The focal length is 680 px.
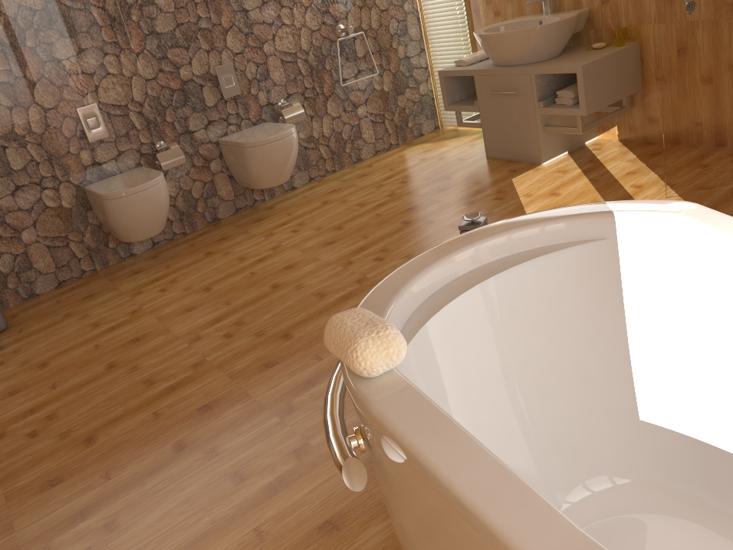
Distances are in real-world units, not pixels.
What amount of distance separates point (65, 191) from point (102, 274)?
524mm

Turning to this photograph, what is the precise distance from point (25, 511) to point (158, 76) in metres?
2.73

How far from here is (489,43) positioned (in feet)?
13.0

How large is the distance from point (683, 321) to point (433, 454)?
790mm

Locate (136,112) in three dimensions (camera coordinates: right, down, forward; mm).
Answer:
(-1368, -965, 4020)

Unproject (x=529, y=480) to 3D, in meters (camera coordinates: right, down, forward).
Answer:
(0.37, 0.47, 1.55)

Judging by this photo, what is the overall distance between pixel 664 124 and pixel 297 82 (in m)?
2.46

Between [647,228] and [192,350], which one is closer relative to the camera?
[647,228]

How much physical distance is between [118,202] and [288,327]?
1389 mm

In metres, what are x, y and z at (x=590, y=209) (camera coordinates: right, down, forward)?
(0.49, -0.14, 1.50)

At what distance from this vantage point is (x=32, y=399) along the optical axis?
2.79m

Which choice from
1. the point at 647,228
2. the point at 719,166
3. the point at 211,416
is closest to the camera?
the point at 647,228

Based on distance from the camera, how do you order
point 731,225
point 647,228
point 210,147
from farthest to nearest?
point 210,147 → point 647,228 → point 731,225

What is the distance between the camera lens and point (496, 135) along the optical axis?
425 cm

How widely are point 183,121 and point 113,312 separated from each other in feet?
4.50

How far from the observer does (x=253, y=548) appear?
177 centimetres

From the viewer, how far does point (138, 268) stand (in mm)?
3998

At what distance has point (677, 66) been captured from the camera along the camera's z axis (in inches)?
114

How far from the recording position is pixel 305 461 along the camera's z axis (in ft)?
6.69

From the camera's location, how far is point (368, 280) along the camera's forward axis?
123 inches

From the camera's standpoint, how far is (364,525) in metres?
1.75

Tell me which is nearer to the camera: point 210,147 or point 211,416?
point 211,416

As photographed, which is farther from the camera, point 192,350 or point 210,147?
point 210,147
